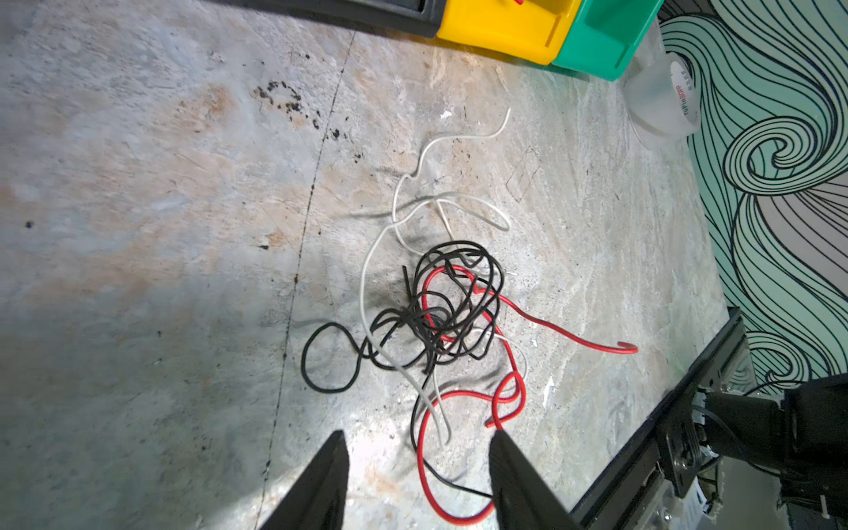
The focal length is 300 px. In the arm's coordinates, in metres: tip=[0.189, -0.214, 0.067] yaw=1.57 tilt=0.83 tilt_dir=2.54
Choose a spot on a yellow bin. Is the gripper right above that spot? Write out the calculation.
Yellow bin: at (525, 30)
Spot straight below the gripper: (347, 405)
Offset right in the picture ~ 0.105 m
Offset up in the picture ~ 0.227 m
Picture right, in the arm's axes = (cos(yaw), sin(yaw)) = (cos(1.57), sin(1.57)) = (0.001, 1.000)
Picture up, in the arm's axes = (-sin(yaw), cos(yaw)) = (-1.000, 0.001)
Move = offset right * picture right + offset up * picture up = 0.105 * (0.001, 1.000) + 0.227 * (-1.000, 0.001) = (-0.227, 0.105) m
New position = tip + move = (0.189, -0.214) + (-0.227, 0.105) = (-0.038, -0.109) m
Distance to move = sqrt((-0.227)**2 + 0.105**2) = 0.250 m
Lined up (within 0.02 m)? 0.250 >= 0.02, so no
